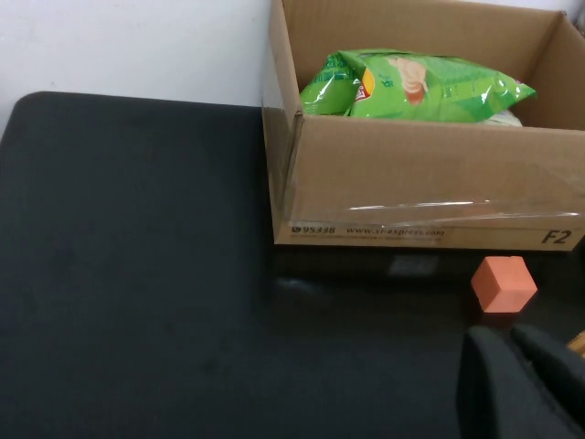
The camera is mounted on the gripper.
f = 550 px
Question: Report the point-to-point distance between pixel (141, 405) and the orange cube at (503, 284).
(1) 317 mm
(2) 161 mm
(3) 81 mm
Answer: 1

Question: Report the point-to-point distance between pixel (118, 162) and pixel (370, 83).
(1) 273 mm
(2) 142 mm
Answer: 1

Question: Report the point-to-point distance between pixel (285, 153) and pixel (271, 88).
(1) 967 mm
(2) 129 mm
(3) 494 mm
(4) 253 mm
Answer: 2

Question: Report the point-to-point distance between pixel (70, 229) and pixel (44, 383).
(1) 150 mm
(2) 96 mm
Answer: 1

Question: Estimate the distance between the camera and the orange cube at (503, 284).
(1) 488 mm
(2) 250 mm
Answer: 1

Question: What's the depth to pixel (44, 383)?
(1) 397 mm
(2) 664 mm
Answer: 1

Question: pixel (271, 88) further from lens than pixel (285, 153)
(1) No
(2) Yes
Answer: 2

